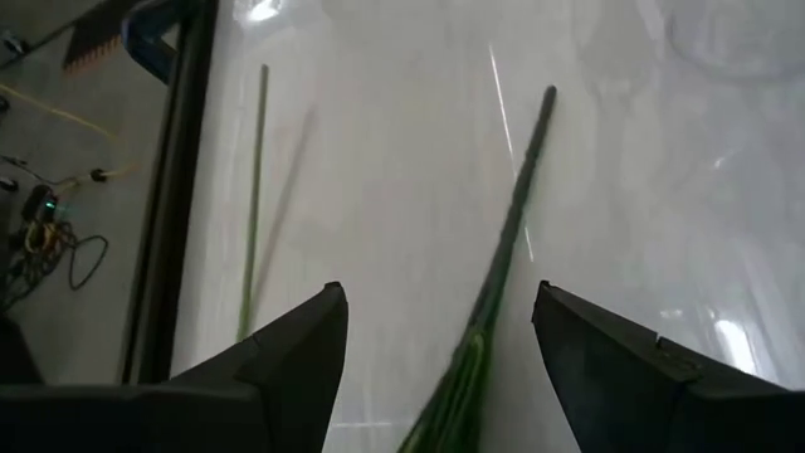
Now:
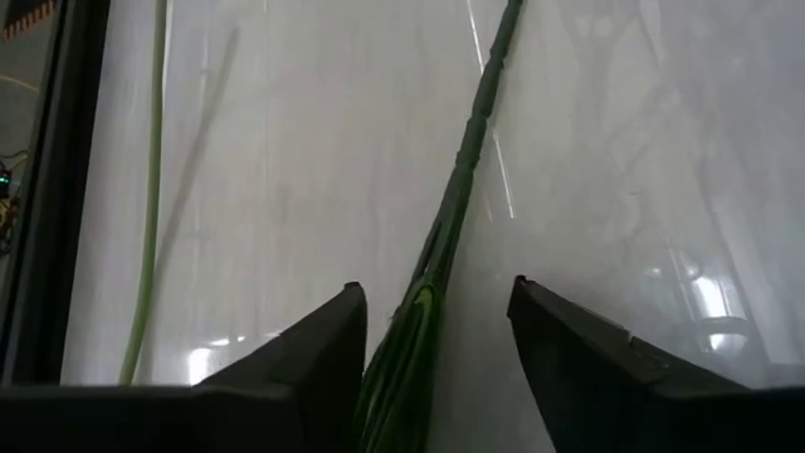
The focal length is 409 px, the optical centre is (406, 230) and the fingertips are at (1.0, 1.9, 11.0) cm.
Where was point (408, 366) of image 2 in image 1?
[463, 401]
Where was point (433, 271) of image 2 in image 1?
[484, 320]
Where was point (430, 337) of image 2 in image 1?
[481, 375]
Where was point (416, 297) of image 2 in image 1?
[472, 340]
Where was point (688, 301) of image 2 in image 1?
[711, 344]
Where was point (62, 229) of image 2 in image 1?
[171, 264]
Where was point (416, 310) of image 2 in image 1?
[471, 351]
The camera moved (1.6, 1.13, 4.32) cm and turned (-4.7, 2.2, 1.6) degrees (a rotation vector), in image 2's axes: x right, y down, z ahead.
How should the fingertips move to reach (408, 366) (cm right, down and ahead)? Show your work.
Same point in image 1: (463, 401)
Lens distortion: small
With the camera's turn undone = (463, 401) rotated by (4.7, -2.2, -1.6) degrees = (450, 361)
Disparity in x = 450 − 408 = 42 px
Pixels from centre = 450 − 406 = 44 px
Depth = (focal length × move right − pixels from centre × move ahead) ÷ disparity = (409 × 1.6 − 44 × 4.32) ÷ 42 = (654.4 − 190.08) ÷ 42 = 464.32 ÷ 42 = 11.1 cm
Right of the camera = (x − centre x) × depth ÷ focal length = (408 − 406) × 11.1 ÷ 409 = 0.1 cm
Down from the camera = (y − centre y) × depth ÷ focal length = (366 − 230) × 11.1 ÷ 409 = 3.7 cm
From the fingertips = (right, down, depth) − fingertips = (0.1, 3.7, 11.1) − (1.0, 1.9, 11.0) = (-0.9, 1.8, 0.1) cm
If I closed now, would that point be between the fingertips? maybe
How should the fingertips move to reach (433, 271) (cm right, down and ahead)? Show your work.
Same point in image 1: (484, 320)
Lens distortion: small
With the camera's turn undone = (484, 320) rotated by (4.7, -2.2, -1.6) degrees = (469, 283)
Disparity in x = 469 − 433 = 36 px
Pixels from centre = 469 − 406 = 63 px
Depth = (focal length × move right − pixels from centre × move ahead) ÷ disparity = (409 × 1.6 − 63 × 4.32) ÷ 36 = (654.4 − 272.16) ÷ 36 = 382.24 ÷ 36 = 10.6 cm
Right of the camera = (x − centre x) × depth ÷ focal length = (433 − 406) × 10.6 ÷ 409 = 0.7 cm
Down from the camera = (y − centre y) × depth ÷ focal length = (271 − 230) × 10.6 ÷ 409 = 1.1 cm
From the fingertips = (right, down, depth) − fingertips = (0.7, 1.1, 10.6) − (1.0, 1.9, 11.0) = (-0.3, -0.8, -0.4) cm
If I closed now, would that point be between the fingertips? yes
